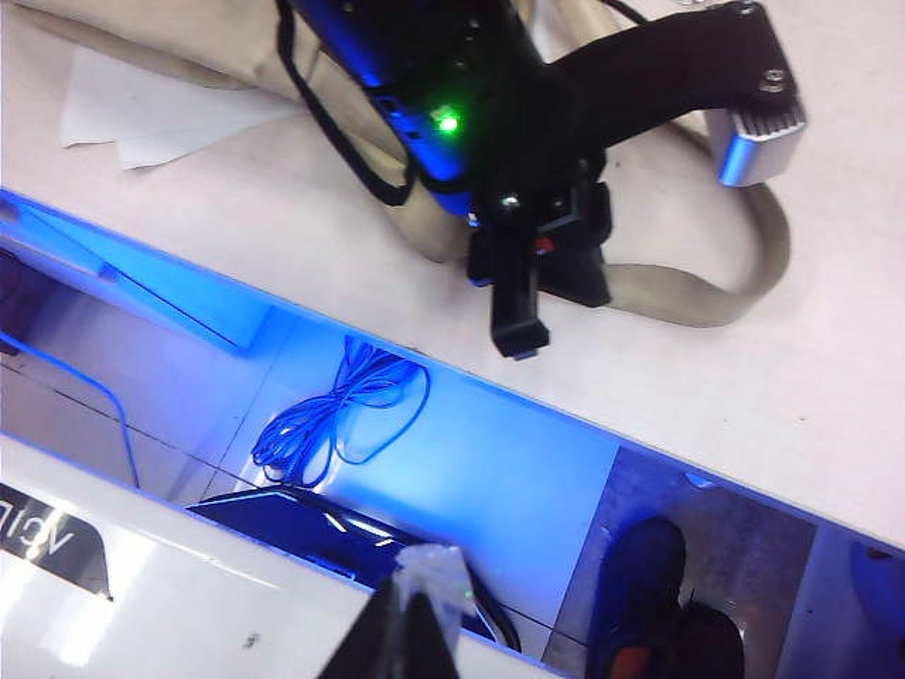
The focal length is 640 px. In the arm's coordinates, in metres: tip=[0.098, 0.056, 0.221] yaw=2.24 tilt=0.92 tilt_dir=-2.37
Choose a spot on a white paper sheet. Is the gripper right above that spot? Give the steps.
White paper sheet: at (159, 116)
Where the gripper would land: (541, 582)
Gap right in the image ≈ -0.208 m
Gap up in the image ≈ 0.260 m
Image right, in the arm's axes = (cos(yaw), sin(yaw)) = (cos(2.24), sin(2.24)) = (-0.620, 0.784)
Image up, in the arm's axes = (-sin(yaw), cos(yaw)) = (-0.784, -0.620)
Move = gap right × image right + gap up × image up = -0.208 × (-0.620, 0.784) + 0.260 × (-0.784, -0.620) = (-0.075, -0.324) m
Goal = tip + move = (0.098, 0.056) + (-0.075, -0.324) = (0.023, -0.268) m
Distance to move = √((-0.075)² + (-0.324)²) = 0.333 m
Lined up (within 0.02 m)? 0.333 ≥ 0.02, so no
